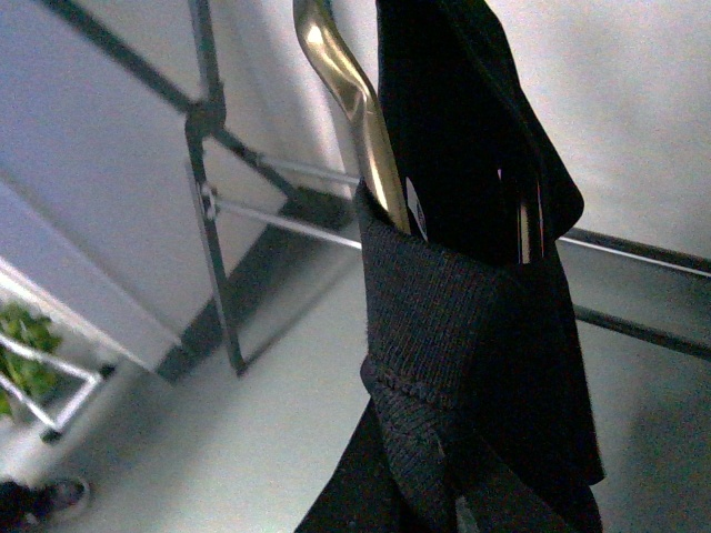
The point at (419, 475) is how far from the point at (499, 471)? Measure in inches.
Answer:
0.5 inches
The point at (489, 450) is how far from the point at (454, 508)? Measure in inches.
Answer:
0.4 inches
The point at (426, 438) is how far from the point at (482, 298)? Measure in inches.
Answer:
0.9 inches
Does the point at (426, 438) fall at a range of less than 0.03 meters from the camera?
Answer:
no
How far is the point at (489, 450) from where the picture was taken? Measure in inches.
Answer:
2.7 inches
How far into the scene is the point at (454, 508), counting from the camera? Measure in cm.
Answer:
6.4 centimeters
